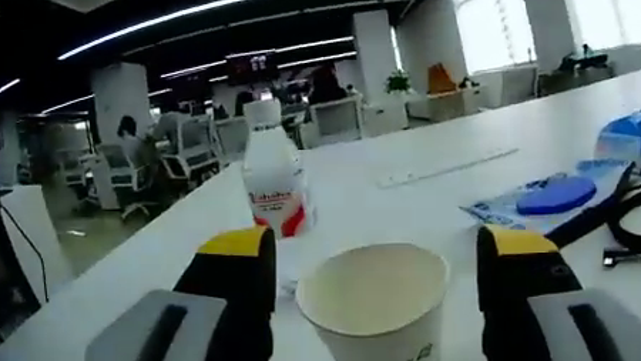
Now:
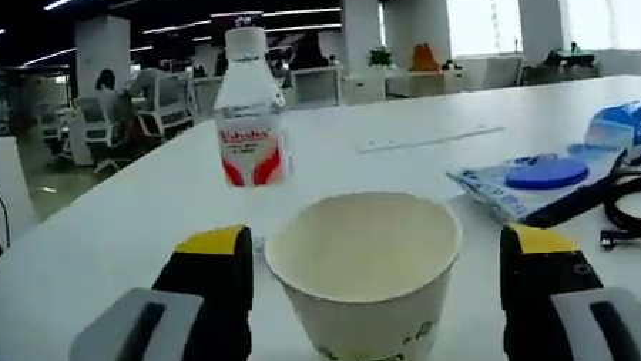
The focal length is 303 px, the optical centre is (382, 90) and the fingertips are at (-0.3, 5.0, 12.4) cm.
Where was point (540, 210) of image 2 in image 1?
[546, 235]
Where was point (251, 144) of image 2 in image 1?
[278, 203]
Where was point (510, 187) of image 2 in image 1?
[520, 215]
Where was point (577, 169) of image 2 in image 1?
[585, 188]
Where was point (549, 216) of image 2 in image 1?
[553, 239]
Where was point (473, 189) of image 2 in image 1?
[484, 219]
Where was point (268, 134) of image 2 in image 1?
[291, 194]
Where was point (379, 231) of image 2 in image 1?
[389, 277]
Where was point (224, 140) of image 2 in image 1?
[253, 200]
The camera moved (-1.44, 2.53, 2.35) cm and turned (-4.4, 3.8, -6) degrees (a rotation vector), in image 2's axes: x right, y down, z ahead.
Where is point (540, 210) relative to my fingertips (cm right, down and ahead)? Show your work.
Match in image 1: (546, 235)
Lens distortion: too large to triangulate
Depth ≈ 21.4 cm
Right of the camera ≈ 13.3 cm
Down from the camera ≈ 10.0 cm
Offset = (right, down, depth) - fingertips = (13.3, 10.0, 21.4) - (-0.3, 5.0, 12.4) = (13.6, 5.0, 9.0) cm
If I closed now, would that point be between the fingertips? no
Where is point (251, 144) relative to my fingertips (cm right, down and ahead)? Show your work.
Match in image 1: (278, 203)
Lens distortion: too large to triangulate
Depth ≈ 19.1 cm
Right of the camera ≈ -8.9 cm
Down from the camera ≈ 3.7 cm
Offset = (right, down, depth) - fingertips = (-8.9, 3.7, 19.1) - (-0.3, 5.0, 12.4) = (-8.6, -1.3, 6.7) cm
If I closed now, would that point be between the fingertips? no
